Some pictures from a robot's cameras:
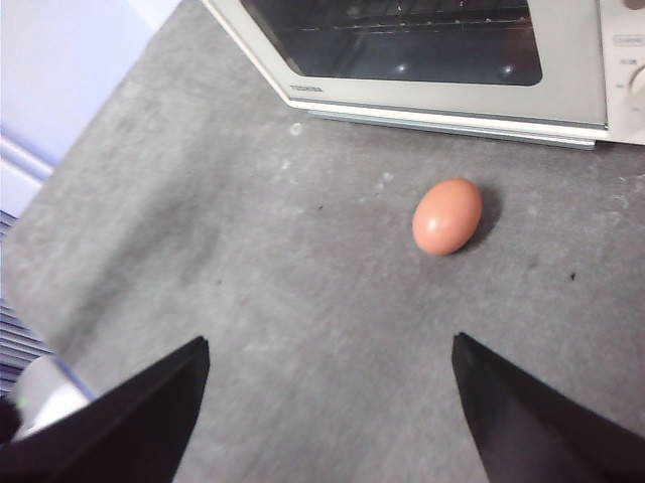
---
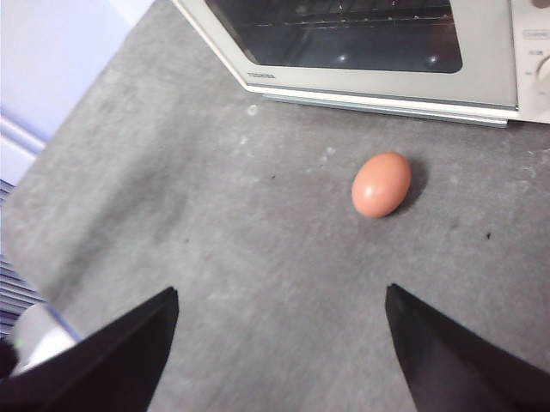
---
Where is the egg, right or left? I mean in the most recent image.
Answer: right
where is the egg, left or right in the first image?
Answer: right
